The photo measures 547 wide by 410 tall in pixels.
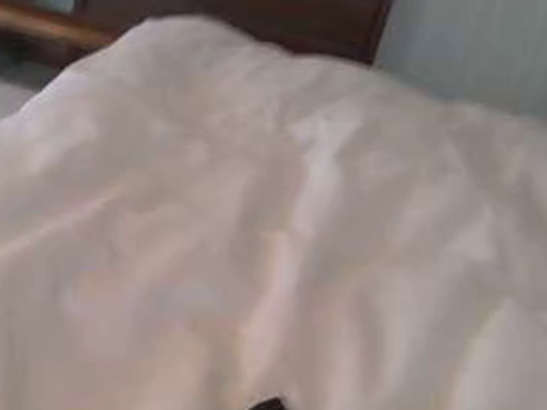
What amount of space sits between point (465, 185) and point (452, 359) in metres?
0.382

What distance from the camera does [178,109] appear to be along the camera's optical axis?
0.870m

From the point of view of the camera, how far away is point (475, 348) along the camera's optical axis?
0.498 meters

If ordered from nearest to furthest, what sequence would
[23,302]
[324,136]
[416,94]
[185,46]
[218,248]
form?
1. [23,302]
2. [218,248]
3. [324,136]
4. [185,46]
5. [416,94]

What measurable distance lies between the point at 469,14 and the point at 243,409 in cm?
319.4

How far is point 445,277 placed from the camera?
1.947 ft

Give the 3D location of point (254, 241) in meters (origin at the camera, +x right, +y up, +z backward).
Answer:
(-0.015, -0.028, -0.561)

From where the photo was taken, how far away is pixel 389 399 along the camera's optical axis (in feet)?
1.370

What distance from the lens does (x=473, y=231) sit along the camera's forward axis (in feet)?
2.313

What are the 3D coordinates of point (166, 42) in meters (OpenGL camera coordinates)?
(-0.163, 0.243, -1.150)

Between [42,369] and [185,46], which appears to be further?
[185,46]

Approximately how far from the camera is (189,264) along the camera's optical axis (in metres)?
0.497

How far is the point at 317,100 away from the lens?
108.3 centimetres

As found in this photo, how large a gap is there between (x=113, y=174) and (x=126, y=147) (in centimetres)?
6.7

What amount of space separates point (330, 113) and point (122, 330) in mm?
655

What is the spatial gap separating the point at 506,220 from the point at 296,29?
7.350 ft

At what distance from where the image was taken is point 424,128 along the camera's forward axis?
1.045 m

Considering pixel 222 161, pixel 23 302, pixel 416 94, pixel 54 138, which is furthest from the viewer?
pixel 416 94

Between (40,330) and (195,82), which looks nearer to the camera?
(40,330)

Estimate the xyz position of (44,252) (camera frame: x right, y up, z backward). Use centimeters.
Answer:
(-13.7, -2.8, -43.7)

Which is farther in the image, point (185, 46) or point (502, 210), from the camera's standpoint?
point (185, 46)

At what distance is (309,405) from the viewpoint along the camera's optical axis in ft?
1.296

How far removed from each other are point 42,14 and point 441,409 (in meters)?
1.249
